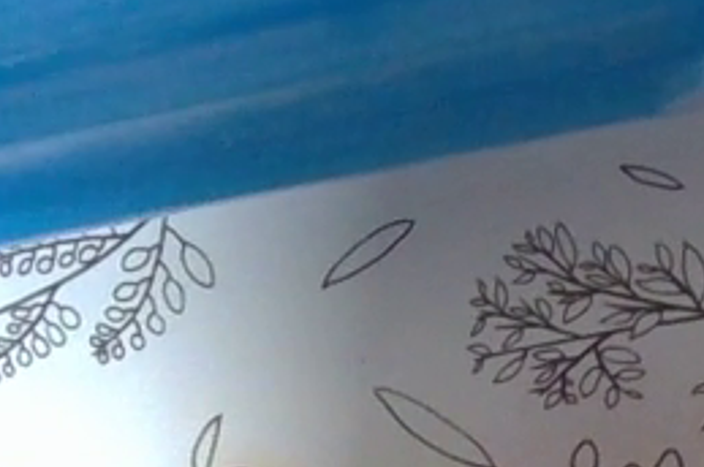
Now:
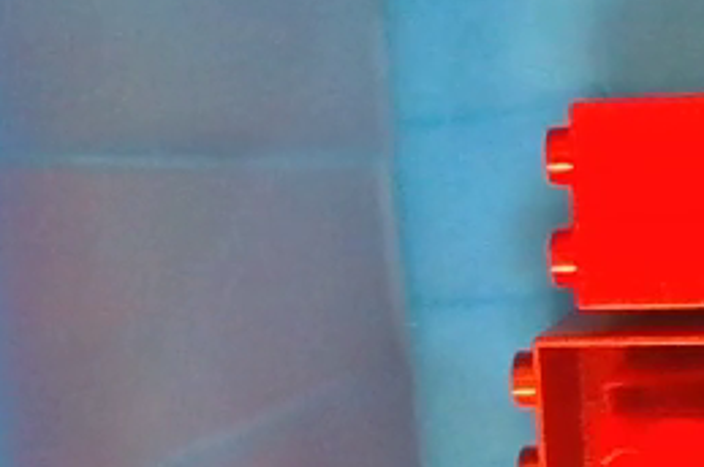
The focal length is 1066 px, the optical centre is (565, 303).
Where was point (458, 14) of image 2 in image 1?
out of view
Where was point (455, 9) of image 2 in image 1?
out of view
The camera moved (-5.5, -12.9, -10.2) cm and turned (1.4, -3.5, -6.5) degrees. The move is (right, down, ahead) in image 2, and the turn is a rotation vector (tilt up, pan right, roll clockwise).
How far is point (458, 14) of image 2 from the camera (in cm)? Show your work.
Same point in image 1: out of view, so can't triangulate
Depth: about 19.5 cm
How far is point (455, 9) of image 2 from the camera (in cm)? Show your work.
Same point in image 1: out of view, so can't triangulate
Depth: about 19.5 cm
